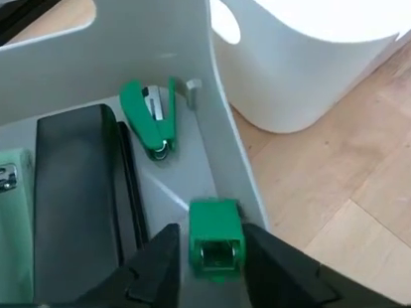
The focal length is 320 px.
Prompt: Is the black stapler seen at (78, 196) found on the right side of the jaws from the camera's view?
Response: No

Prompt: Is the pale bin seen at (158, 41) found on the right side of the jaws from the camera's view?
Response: No

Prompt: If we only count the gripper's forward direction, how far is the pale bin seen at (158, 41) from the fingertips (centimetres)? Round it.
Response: 5 cm along the approach axis.

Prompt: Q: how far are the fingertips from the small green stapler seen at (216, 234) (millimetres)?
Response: Around 11 mm to the small green stapler seen at (216, 234).

